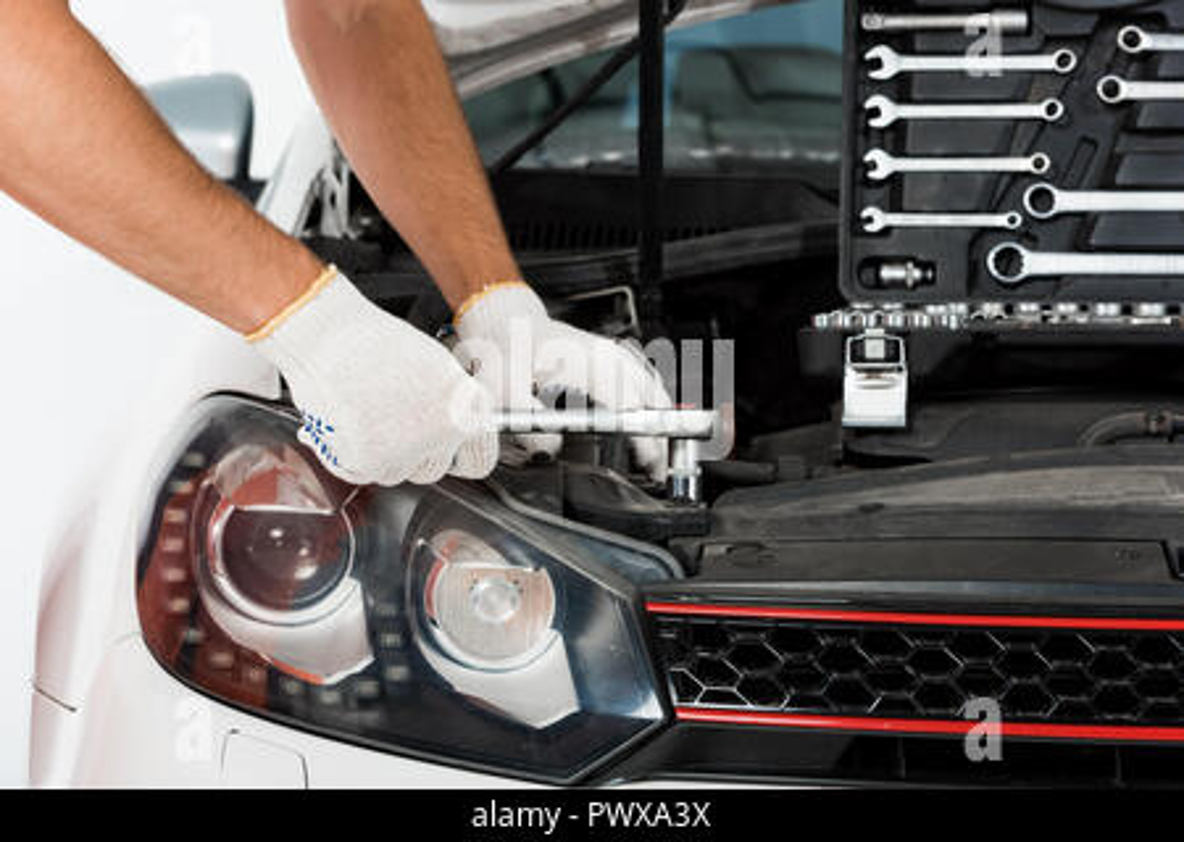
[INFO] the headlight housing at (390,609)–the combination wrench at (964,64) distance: 0.7 m
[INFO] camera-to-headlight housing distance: 1.7 m
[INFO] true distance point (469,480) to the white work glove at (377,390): 0.1 m
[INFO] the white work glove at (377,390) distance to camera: 1.8 m
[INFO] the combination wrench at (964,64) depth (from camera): 2.0 m
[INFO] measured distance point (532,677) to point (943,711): 0.3 m
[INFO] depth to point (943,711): 1.7 m
